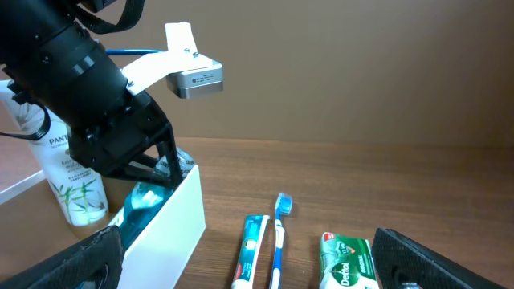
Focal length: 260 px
Query: If x were measured leftward from the right edge, which of the white Pantene bottle seen at 74,180 and the image centre would have the higher x, the object or the centre? Format: JSON
Result: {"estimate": "the object"}
Query: Would it be wrong to say the gripper is to the right of the white Pantene bottle seen at 74,180 in the wrist camera image? Format: JSON
Result: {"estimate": "no"}
